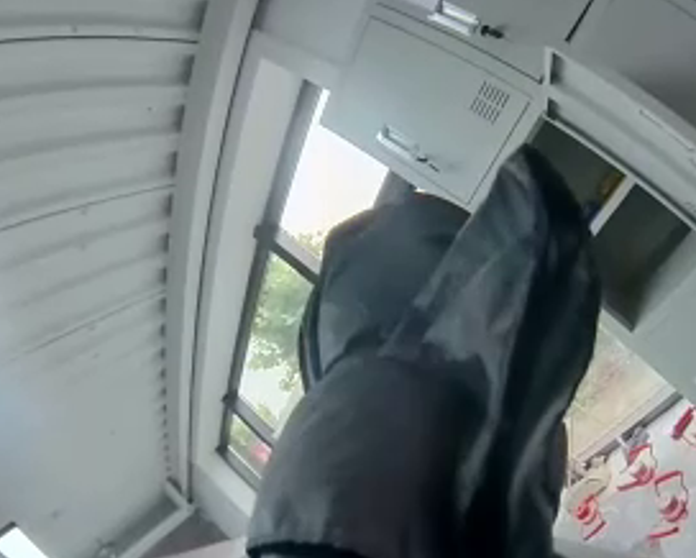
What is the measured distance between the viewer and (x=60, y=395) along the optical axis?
6.788ft

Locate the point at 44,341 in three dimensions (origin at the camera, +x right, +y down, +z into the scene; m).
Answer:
(-1.638, 0.273, 1.830)

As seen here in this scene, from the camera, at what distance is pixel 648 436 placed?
3.658 feet

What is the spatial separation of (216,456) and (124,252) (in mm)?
2559

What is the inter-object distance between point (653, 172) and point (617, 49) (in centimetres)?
22.9

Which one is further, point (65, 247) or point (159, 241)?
point (159, 241)

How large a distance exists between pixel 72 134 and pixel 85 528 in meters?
3.494

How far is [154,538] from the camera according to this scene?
3.445 m

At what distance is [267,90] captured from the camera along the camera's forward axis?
68.57 inches

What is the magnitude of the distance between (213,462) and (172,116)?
3.221 meters

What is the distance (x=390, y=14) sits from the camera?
800 millimetres

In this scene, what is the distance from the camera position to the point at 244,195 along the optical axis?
2.065m

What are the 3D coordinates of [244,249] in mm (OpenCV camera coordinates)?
(-622, -183, 2346)

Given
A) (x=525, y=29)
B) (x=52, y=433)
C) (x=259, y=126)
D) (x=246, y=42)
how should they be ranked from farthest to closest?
1. (x=52, y=433)
2. (x=259, y=126)
3. (x=246, y=42)
4. (x=525, y=29)

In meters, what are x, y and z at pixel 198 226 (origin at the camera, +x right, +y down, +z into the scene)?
(-0.807, -0.294, 2.085)

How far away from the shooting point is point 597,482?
1.260m

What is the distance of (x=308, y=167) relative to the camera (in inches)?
81.93

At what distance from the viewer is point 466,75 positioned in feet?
2.448

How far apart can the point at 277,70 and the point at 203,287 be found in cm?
131.2

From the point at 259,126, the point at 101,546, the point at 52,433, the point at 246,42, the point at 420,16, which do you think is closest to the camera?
the point at 420,16

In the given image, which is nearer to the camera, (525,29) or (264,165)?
(525,29)

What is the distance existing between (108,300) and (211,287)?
23.54 inches

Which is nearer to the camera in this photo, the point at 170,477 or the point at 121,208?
the point at 121,208
